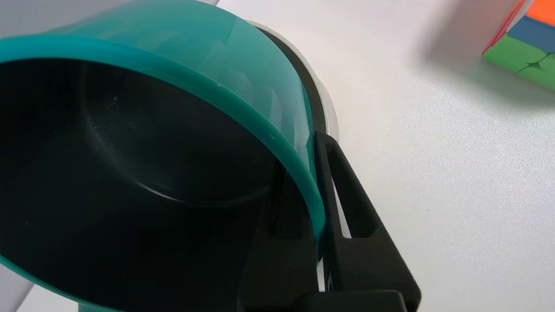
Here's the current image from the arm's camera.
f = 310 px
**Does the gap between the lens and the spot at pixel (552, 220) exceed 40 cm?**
no

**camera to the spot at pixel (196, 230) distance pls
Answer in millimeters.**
approximately 161 mm

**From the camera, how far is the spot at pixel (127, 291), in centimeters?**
approximately 13.8 cm

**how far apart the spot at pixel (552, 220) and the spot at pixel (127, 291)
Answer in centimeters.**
approximately 22.1 cm

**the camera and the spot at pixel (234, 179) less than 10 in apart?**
yes

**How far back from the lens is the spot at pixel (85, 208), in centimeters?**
approximately 14.1 cm

